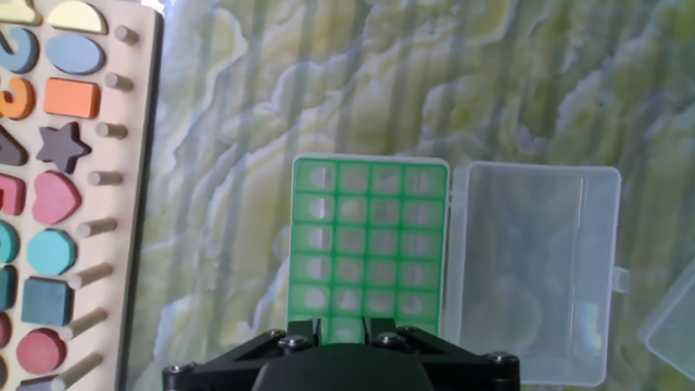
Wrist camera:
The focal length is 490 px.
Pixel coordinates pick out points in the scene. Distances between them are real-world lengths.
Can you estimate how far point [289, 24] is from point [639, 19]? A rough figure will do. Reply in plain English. I get 27 cm.
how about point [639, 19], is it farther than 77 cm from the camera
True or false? false
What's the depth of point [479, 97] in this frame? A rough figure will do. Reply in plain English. I'd say 39 cm.
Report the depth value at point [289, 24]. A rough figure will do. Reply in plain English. Somewhere near 40 cm.
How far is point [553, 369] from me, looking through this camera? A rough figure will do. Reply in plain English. It's 39 cm away.
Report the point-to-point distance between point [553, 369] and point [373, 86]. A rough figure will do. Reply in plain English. I get 27 cm.
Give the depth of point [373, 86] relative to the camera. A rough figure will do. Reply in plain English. About 40 cm.
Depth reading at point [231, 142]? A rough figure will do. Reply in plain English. Close to 40 cm.
